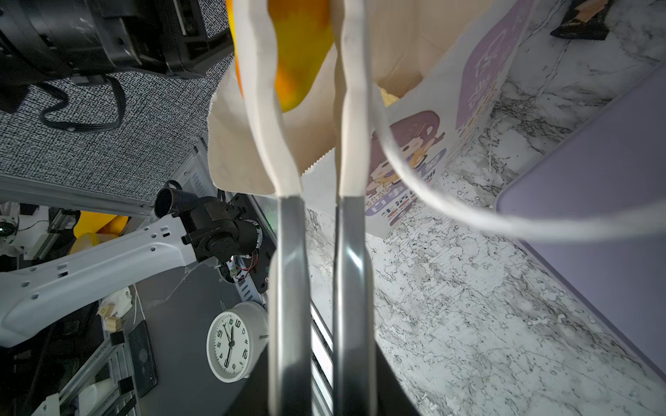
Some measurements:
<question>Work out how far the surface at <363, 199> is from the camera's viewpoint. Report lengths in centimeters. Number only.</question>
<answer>6.5</answer>
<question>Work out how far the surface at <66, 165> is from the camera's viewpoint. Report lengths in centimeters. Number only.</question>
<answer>48.9</answer>
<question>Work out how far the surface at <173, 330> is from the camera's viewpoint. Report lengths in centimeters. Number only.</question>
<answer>52.0</answer>
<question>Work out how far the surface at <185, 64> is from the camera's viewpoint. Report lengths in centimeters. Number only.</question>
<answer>14.8</answer>
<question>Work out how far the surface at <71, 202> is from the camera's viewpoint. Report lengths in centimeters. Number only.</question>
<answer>52.2</answer>
